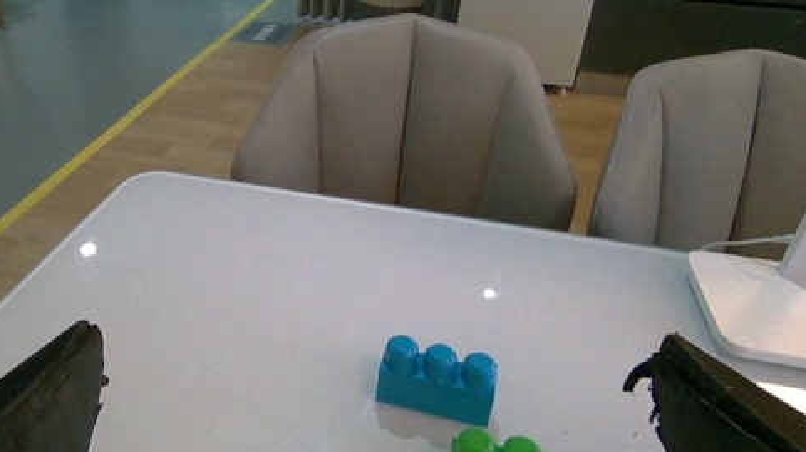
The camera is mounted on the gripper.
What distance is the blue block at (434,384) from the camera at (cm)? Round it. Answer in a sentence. The depth of the blue block at (434,384) is 54cm.
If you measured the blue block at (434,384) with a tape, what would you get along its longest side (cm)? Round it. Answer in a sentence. Measured end to end, the blue block at (434,384) is approximately 9cm.
